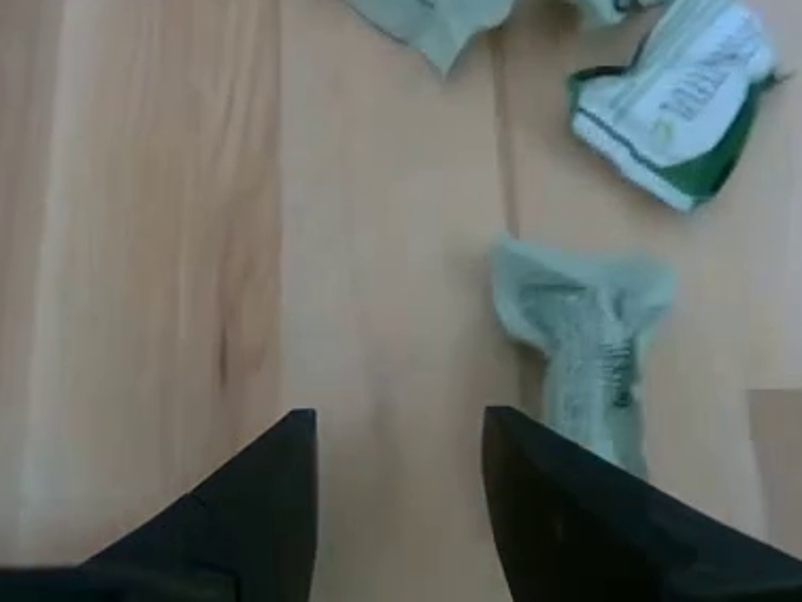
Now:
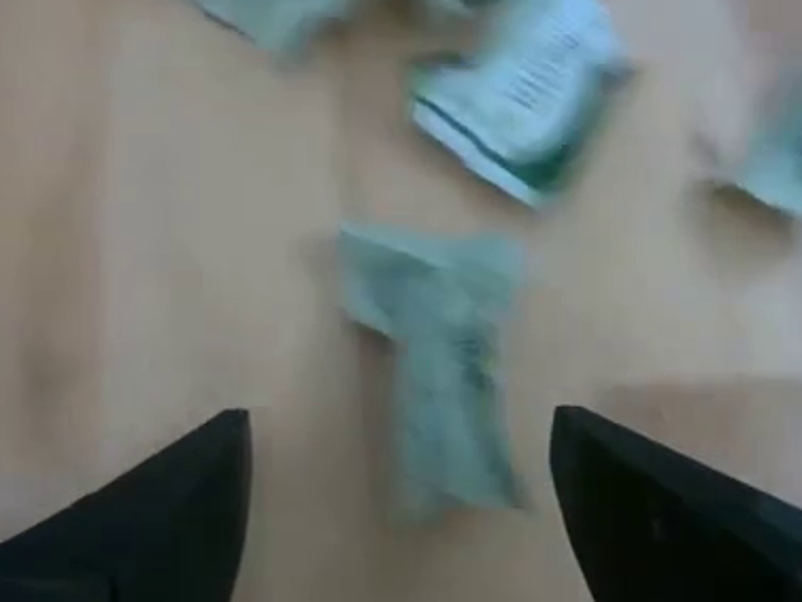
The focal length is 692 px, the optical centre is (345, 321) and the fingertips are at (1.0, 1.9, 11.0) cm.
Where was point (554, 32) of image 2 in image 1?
[708, 42]
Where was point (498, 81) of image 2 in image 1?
[654, 91]
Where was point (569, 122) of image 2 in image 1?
[721, 130]
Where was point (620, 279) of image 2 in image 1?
[770, 286]
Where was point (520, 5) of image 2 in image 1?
[674, 14]
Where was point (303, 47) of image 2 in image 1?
[467, 59]
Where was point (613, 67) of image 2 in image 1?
[765, 73]
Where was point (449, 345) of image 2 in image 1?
[594, 361]
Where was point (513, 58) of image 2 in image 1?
[669, 68]
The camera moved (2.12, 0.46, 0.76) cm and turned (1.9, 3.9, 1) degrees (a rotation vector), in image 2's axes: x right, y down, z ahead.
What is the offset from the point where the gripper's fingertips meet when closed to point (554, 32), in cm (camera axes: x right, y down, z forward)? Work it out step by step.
Match in image 1: (708, 42)
Lens distortion: small
Without the rotation = (708, 42) rotated by (-1.9, -3.9, -1) degrees = (641, 71)
Shift in x = 641 - 554 = 87 px
Pixels from centre = 641 - 345 = 296 px
Depth = (focal length * move right - pixels from centre * move ahead) / shift = (692 * 2.12 - 296 * 0.76) / 87 = (1467.04 - 224.96) / 87 = 1242.08 / 87 = 14.3 cm
Right of the camera = (x - centre x) * depth / focal length = (554 - 345) * 14.3 / 692 = 4.3 cm
Down from the camera = (y - centre y) * depth / focal length = (32 - 321) * 14.3 / 692 = -6.0 cm
Offset = (right, down, depth) - fingertips = (4.3, -6.0, 14.3) - (1.0, 1.9, 11.0) = (3.3, -7.9, 3.3) cm
Would closing now pinch that exact spot? no
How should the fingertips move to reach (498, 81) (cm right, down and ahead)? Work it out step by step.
Match in image 1: (654, 91)
Lens distortion: small
Without the rotation = (654, 91) rotated by (-1.9, -3.9, -1) degrees = (593, 117)
Shift in x = 593 - 498 = 95 px
Pixels from centre = 593 - 345 = 248 px
Depth = (focal length * move right - pixels from centre * move ahead) / shift = (692 * 2.12 - 248 * 0.76) / 95 = (1467.04 - 188.48) / 95 = 1278.56 / 95 = 13.5 cm
Right of the camera = (x - centre x) * depth / focal length = (498 - 345) * 13.5 / 692 = 3.0 cm
Down from the camera = (y - centre y) * depth / focal length = (81 - 321) * 13.5 / 692 = -4.7 cm
Offset = (right, down, depth) - fingertips = (3.0, -4.7, 13.5) - (1.0, 1.9, 11.0) = (2.0, -6.6, 2.5) cm
Would closing now pinch that exact spot? no
